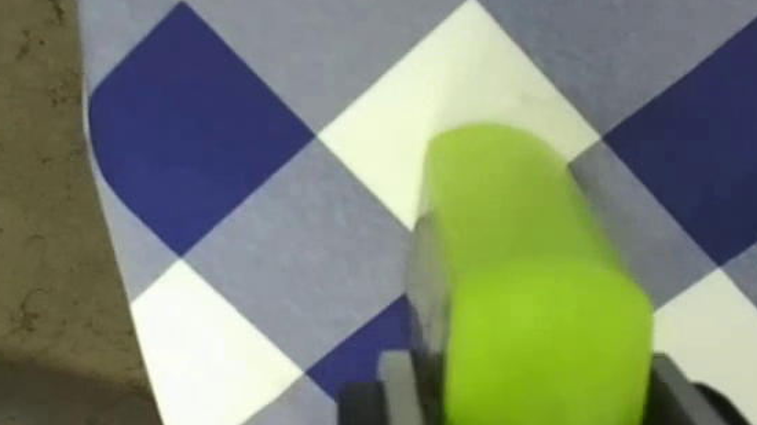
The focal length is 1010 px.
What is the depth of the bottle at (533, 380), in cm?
14.6
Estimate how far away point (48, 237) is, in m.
1.028
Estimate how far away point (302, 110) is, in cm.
21.9
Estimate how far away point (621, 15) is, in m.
0.203
